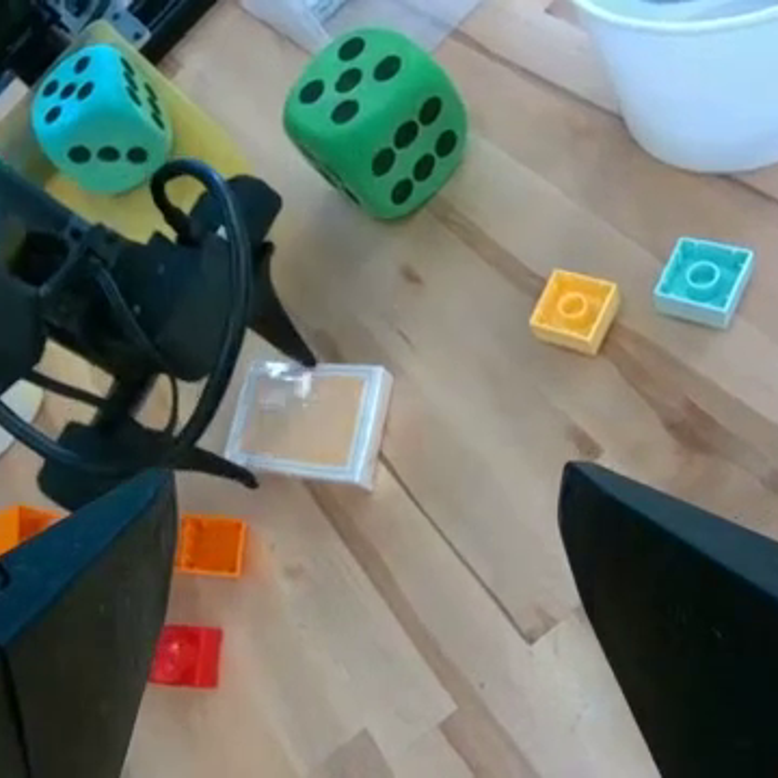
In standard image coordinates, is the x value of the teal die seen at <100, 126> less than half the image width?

yes

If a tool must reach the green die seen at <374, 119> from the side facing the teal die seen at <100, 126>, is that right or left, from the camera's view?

left

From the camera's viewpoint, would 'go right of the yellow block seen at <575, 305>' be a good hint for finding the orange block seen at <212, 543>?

no

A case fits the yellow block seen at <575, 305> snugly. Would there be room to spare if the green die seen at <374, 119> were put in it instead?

no

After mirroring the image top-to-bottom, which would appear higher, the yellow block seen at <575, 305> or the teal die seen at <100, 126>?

the yellow block

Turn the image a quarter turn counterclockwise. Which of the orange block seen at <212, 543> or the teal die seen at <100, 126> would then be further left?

the teal die

